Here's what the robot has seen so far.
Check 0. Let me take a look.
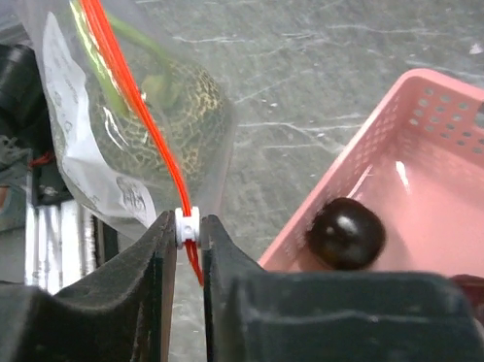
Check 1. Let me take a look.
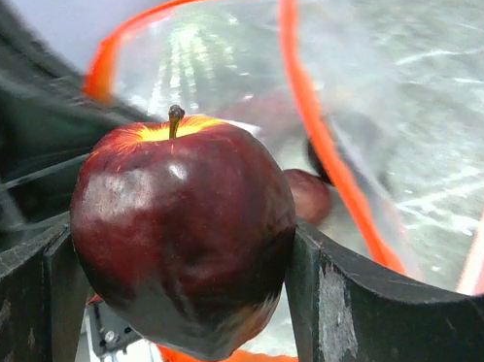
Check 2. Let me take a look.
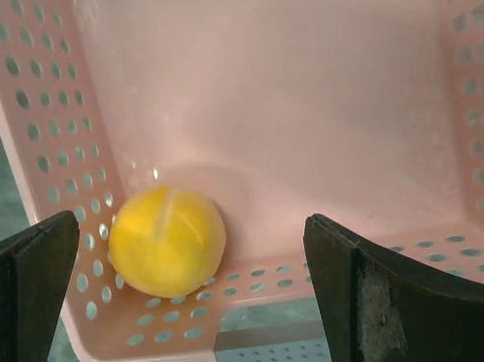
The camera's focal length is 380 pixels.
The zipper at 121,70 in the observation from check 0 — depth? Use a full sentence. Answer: The z-distance from the camera to the zipper at 121,70 in the observation from check 0 is 6.4 inches.
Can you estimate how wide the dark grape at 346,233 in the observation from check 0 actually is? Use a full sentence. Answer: The real width of the dark grape at 346,233 in the observation from check 0 is roughly 2.3 inches.
